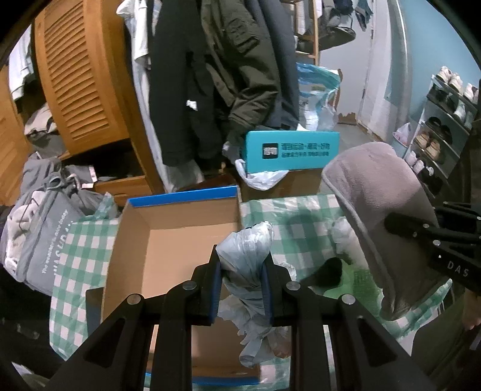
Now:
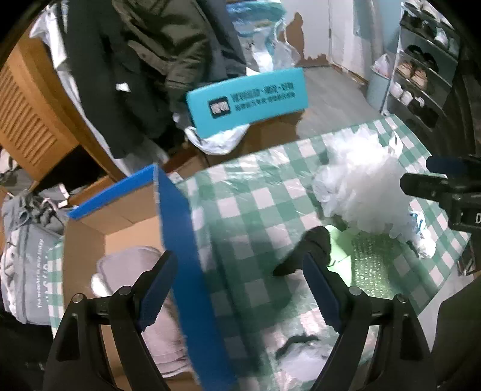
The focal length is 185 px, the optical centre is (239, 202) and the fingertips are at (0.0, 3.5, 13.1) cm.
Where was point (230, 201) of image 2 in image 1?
[275, 228]
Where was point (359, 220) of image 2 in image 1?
[360, 259]
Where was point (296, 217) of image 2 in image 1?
[319, 249]
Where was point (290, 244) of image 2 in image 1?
[313, 267]
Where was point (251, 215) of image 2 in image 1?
[288, 241]
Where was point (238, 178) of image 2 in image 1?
[282, 212]
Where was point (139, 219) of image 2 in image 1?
[187, 224]
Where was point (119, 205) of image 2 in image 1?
[183, 207]
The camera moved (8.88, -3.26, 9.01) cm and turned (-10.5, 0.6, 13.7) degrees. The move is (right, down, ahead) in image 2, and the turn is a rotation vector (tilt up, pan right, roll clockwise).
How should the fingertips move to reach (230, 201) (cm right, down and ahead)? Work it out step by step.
Match in image 1: (275, 228)
Lens distortion: small
Without the rotation = (275, 228) rotated by (10.5, -0.6, -13.7) degrees = (274, 185)
Shift in x = 274 - 230 = 44 px
Pixels from centre = 274 - 239 = 35 px
Depth = (focal length × move right - pixels from centre × move ahead) / shift = (185 × 8.88 - 35 × 9.01) / 44 = (1642.8 - 315.35) / 44 = 1327.45 / 44 = 30.2 cm
Right of the camera = (x - centre x) × depth / focal length = (230 - 239) × 30.2 / 185 = -1.5 cm
Down from the camera = (y - centre y) × depth / focal length = (201 - 202) × 30.2 / 185 = -0.2 cm
From the fingertips = (right, down, depth) - fingertips = (-1.5, -0.2, 30.2) - (0.0, 3.5, 13.1) = (-1.5, -3.7, 17.1) cm
Between the fingers? no
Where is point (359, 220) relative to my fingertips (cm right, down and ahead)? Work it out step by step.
Match in image 1: (360, 259)
Lens distortion: too large to triangulate
Estimated depth ≈ 19.4 cm
Right of the camera ≈ 14.9 cm
Down from the camera ≈ 2.3 cm
From the fingertips = (right, down, depth) - fingertips = (14.9, 2.3, 19.4) - (0.0, 3.5, 13.1) = (14.9, -1.2, 6.3) cm
Between the fingers? no
